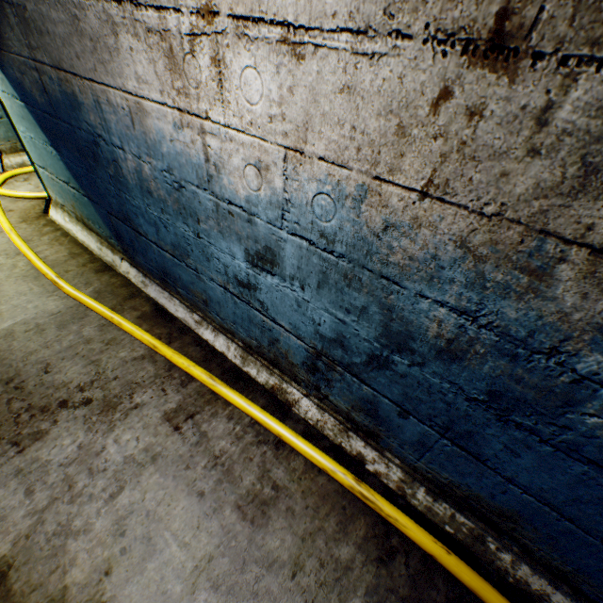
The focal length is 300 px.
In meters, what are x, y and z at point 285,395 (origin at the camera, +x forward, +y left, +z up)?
(2.05, 0.11, -0.64)

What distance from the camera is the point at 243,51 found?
1.01m

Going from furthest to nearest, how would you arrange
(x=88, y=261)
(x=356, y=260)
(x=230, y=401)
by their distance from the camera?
(x=88, y=261)
(x=230, y=401)
(x=356, y=260)

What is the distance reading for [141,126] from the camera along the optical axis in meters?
1.60

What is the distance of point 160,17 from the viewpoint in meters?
1.16

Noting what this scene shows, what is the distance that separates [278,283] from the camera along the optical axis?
61.4 inches

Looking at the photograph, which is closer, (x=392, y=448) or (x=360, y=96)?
(x=360, y=96)

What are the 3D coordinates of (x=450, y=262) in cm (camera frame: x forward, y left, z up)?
(94, -47, 12)

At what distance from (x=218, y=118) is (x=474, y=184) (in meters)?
1.01

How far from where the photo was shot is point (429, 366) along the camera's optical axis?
1.21 metres

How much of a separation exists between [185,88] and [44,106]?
6.00 feet

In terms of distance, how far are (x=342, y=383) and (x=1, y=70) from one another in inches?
141

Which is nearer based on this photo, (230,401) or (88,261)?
(230,401)

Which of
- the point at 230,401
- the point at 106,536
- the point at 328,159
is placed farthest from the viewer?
the point at 230,401

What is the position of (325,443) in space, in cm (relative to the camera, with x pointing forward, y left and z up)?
(191, -15, -90)

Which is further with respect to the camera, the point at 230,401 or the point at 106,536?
the point at 230,401

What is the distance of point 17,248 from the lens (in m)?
3.09

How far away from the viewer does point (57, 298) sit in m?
2.63

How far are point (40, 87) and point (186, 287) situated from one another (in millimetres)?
1700

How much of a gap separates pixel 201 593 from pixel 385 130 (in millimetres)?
2023

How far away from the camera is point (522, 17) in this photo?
0.60 metres

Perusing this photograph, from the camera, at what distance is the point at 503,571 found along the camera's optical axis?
148cm

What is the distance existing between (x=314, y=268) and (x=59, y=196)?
3.34 metres
